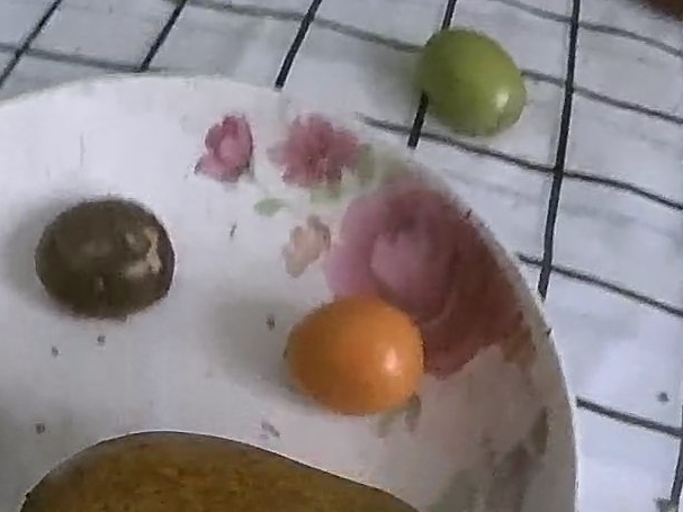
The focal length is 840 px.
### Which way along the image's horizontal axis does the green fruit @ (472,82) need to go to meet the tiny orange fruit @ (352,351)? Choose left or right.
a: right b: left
b

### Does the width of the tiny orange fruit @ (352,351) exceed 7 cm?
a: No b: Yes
a

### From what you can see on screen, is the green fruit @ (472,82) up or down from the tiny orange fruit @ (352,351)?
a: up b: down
a

